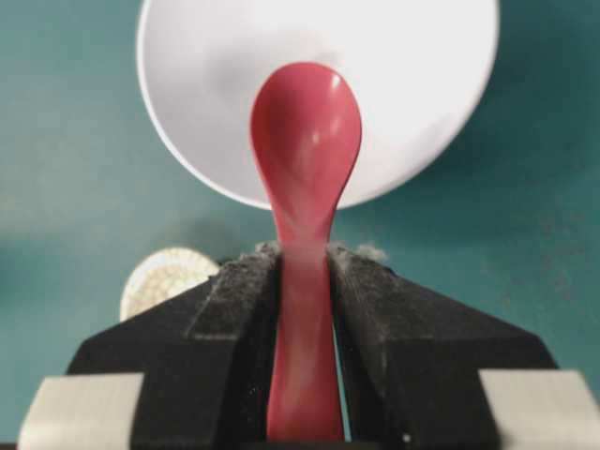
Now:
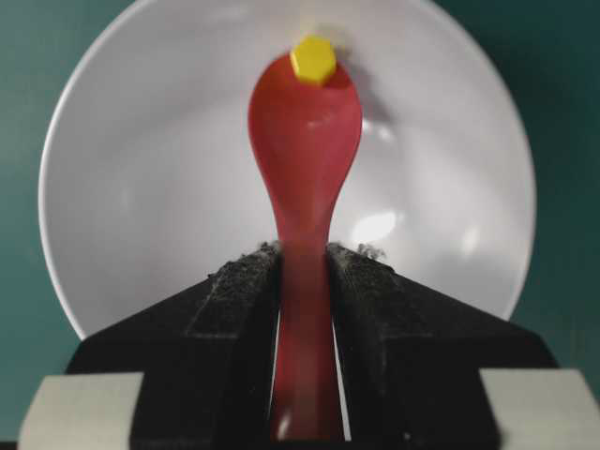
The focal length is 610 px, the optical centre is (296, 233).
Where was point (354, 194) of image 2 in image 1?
[379, 61]
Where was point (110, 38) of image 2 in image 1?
out of view
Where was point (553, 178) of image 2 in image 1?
[541, 31]
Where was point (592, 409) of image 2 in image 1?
on the gripper
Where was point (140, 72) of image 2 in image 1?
out of view
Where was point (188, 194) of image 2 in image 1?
[249, 77]
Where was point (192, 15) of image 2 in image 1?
out of view
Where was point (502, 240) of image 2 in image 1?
[487, 32]
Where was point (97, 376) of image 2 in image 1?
on the gripper
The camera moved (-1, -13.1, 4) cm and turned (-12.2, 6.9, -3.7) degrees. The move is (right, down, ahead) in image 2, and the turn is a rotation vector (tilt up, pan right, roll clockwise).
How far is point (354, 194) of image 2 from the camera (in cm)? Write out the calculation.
In image 1: (379, 61)
Lens distortion: small
Corrected for the turn = (379, 61) rotated by (12.2, -6.9, 3.7) degrees = (325, -84)
Disparity in y = -84 - 194 = -278 px
Pixels from centre = -84 - 233 = -317 px
Depth = (focal length × move down - pixels from centre × move ahead) / disparity = (610 × (-13.1) - (-317) × 4) / (-278) = (-7991 - (-1268)) / (-278) = -6723 / (-278) = 24.2 cm
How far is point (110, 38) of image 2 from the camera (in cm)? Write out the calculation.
In image 1: out of view, so can't triangulate
Depth by eye ≈ 19.5 cm
